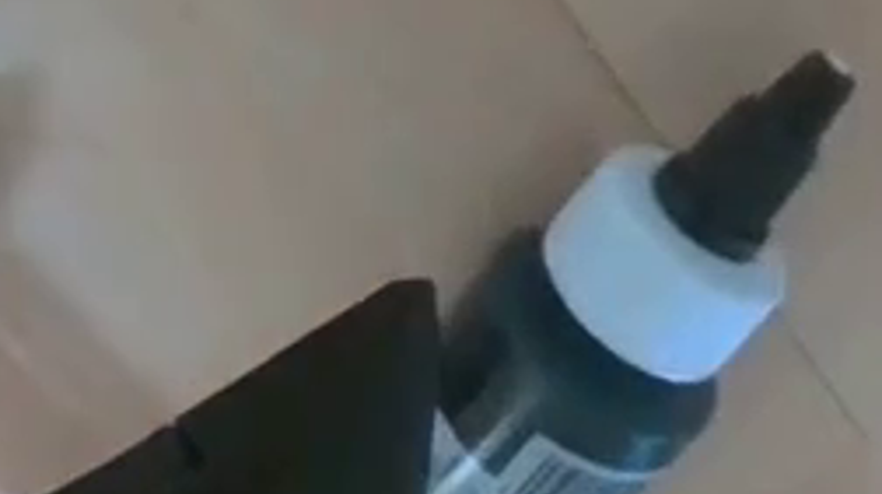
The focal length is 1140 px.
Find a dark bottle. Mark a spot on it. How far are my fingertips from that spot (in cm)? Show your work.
Where the fingertips would meet: pixel (702, 320), depth: about 10.9 cm
Dark bottle: pixel (586, 362), depth: about 13.2 cm
Ahead = object depth - fingertip depth = 13.2 - 10.9 = 2.3 cm
Right of the fingertips: about -1.1 cm
Down from the fingertips: about 0.9 cm
Straight-line distance = sqrt(ahead^2 + right^2 + down^2) = sqrt(2.3^2 + (-1.1)^2 + 0.9^2) = 2.7 cm
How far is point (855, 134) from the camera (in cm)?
15.1
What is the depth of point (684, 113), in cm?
15.2
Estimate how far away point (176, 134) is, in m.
0.164
